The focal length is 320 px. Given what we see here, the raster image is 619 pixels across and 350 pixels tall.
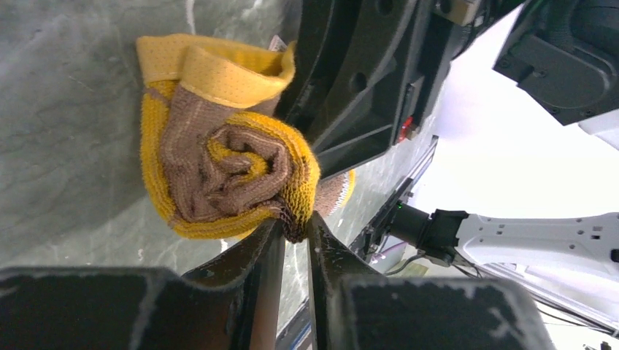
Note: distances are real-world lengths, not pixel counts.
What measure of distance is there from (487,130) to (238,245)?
28.82 inches

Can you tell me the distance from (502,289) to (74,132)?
0.428 ft

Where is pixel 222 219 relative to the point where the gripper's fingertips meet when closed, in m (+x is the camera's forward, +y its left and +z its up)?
(-0.018, 0.030, 0.000)

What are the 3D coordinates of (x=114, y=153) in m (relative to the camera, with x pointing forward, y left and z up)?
(0.123, 0.077, 0.009)

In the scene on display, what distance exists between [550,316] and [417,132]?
0.814m

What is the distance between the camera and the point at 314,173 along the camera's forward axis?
0.434 feet

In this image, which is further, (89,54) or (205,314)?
(89,54)

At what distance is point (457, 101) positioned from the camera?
69.7 centimetres

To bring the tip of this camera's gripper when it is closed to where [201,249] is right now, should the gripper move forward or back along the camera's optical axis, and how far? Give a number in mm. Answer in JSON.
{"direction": "forward", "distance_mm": 38}

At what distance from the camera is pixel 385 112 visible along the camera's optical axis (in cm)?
17.2

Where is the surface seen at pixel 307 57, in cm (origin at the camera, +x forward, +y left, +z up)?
(15.7, 0.0, 6.0)

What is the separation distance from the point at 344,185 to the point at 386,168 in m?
0.280

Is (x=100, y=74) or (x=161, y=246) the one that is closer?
(x=100, y=74)

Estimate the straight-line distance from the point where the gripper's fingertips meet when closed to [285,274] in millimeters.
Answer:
170

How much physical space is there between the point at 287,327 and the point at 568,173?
0.642 m

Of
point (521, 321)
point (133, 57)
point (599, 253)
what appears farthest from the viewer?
point (599, 253)

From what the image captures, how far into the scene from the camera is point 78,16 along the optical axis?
0.098 metres

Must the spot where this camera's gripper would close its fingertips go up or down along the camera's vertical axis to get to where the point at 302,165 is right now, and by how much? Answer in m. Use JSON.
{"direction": "up", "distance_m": 0.022}

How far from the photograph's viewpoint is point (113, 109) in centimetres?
11.7

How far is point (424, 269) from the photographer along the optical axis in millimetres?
835

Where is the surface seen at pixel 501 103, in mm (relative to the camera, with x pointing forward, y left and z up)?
(648, -400, 152)

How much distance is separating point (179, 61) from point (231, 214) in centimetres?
6.2

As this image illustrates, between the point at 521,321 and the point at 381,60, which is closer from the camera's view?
the point at 521,321

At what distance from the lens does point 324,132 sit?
154 mm

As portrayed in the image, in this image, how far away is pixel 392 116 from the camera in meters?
0.170

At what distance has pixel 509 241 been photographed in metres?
0.404

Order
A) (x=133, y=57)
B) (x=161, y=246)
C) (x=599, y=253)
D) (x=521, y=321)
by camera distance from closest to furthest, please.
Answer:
(x=521, y=321)
(x=133, y=57)
(x=161, y=246)
(x=599, y=253)
